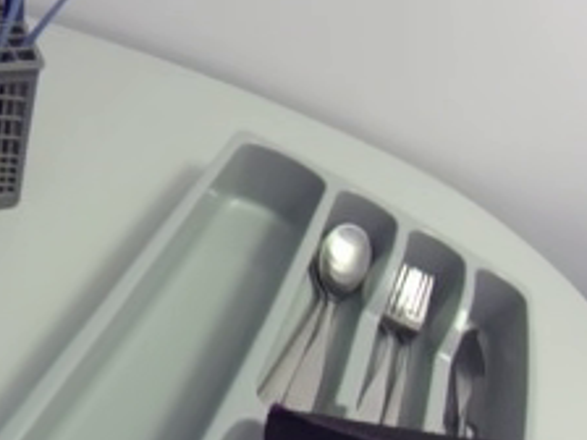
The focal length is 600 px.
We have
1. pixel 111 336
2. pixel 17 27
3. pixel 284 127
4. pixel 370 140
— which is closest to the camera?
pixel 111 336

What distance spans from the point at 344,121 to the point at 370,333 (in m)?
0.35

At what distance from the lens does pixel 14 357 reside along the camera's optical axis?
0.30 m

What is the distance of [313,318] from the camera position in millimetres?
420

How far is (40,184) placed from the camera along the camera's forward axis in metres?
0.42

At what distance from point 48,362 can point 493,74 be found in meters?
0.56

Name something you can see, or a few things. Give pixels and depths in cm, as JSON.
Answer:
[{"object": "grey moulded drawer organizer", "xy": [140, 417], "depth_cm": 31.0}, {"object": "shiny spoon", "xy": [336, 260], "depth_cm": 45.7}, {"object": "shiny fork", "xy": [407, 299], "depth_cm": 46.7}]

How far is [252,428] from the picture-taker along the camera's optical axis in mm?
293

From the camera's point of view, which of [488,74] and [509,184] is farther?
[509,184]

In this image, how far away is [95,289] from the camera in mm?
369

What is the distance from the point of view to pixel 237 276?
0.43 metres

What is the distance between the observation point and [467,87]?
0.66 metres

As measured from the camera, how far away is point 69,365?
0.27 m

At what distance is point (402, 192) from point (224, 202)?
0.762ft

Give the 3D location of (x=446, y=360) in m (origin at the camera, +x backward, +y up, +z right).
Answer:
(-0.421, -0.097, 0.117)

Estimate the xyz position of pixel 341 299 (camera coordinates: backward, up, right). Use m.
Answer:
(-0.456, -0.060, 0.038)

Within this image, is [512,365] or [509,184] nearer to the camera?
[512,365]

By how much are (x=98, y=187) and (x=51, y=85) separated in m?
0.16
